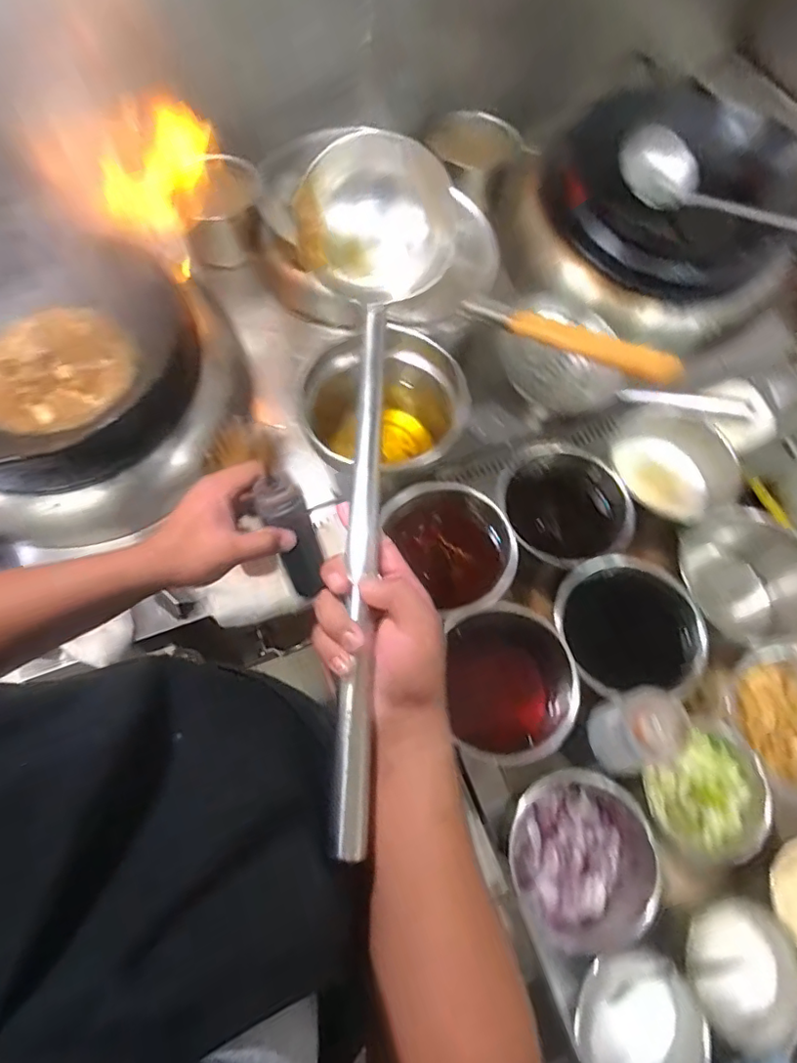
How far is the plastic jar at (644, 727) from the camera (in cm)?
56.7
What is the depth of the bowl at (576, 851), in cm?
61.7
